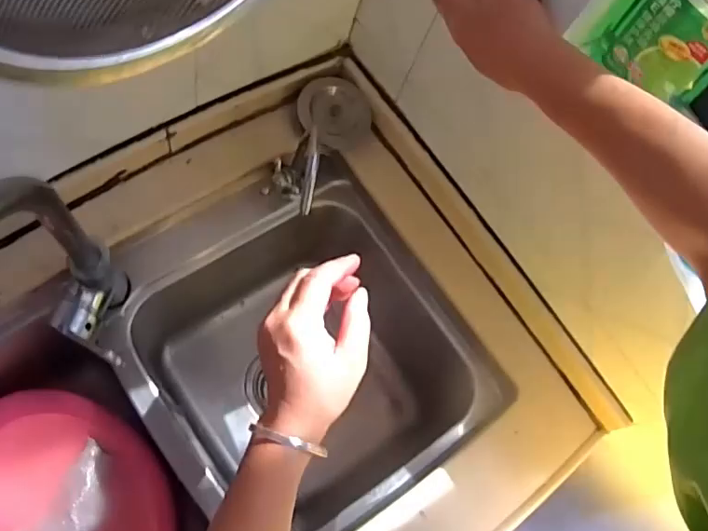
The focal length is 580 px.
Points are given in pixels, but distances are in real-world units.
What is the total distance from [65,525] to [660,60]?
0.77 metres

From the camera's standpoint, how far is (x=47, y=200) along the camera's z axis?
37.1cm

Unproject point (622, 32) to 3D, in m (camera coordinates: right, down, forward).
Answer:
(0.212, -0.180, 0.391)

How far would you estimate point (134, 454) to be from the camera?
0.63 metres

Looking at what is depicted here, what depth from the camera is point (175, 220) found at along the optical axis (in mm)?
593

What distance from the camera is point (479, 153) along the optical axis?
0.56m

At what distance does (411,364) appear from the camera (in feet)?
2.45

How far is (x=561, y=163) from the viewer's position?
0.51m

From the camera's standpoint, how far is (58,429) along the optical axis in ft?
1.99

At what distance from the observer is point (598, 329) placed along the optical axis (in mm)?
544

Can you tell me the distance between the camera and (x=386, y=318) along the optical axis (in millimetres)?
744

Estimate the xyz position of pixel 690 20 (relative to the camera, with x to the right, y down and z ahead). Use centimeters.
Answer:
(24.4, -17.2, 33.6)

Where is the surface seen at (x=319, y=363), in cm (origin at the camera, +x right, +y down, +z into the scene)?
(-2.3, 6.4, 37.2)

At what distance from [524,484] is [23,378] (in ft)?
1.86
